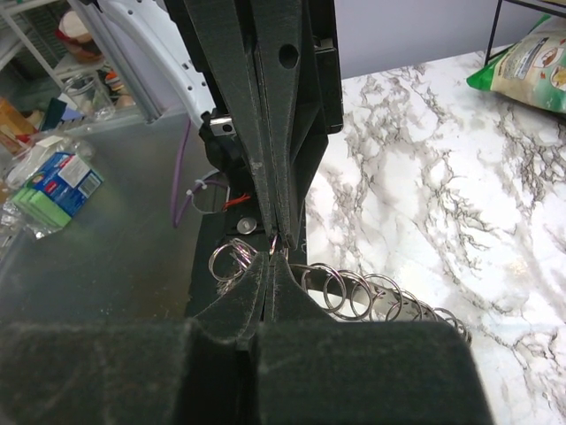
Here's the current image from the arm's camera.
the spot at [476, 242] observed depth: 41.3 centimetres.
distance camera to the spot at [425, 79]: 62.5 centimetres.
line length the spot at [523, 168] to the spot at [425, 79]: 25.6 centimetres.
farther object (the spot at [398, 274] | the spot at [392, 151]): The spot at [392, 151].
